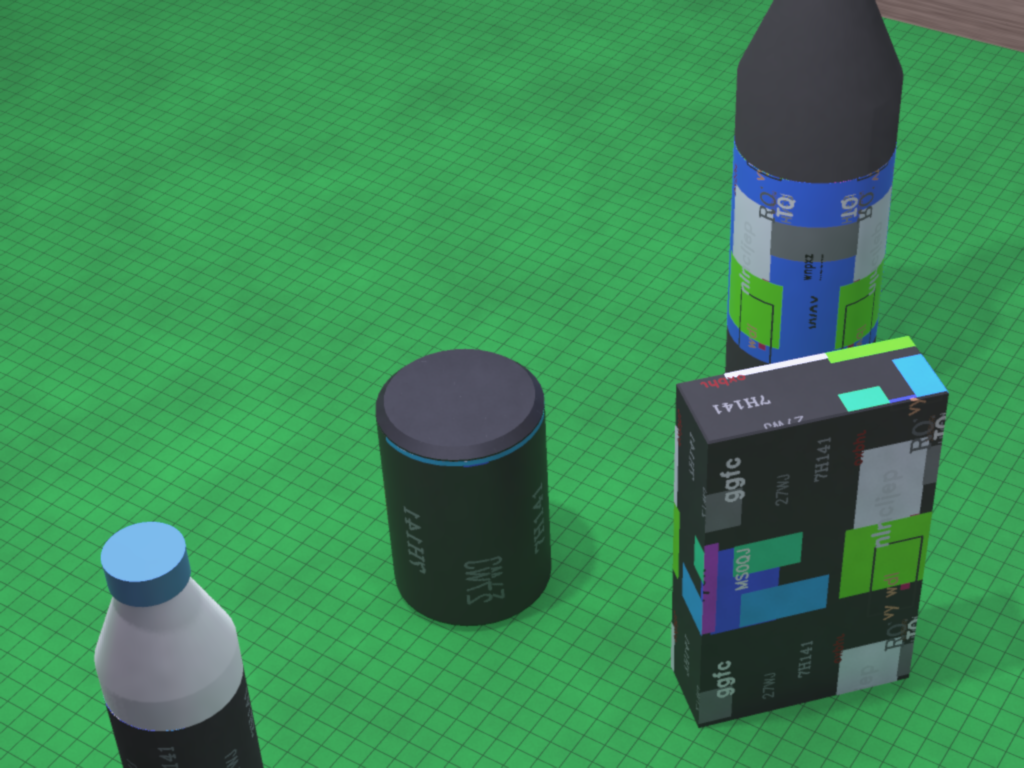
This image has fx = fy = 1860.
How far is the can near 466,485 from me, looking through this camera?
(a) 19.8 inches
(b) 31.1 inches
(b)
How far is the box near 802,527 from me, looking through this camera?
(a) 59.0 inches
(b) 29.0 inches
(b)
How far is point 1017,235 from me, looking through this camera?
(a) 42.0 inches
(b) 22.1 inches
(a)
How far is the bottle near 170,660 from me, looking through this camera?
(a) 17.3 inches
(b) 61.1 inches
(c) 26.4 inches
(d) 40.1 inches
(c)
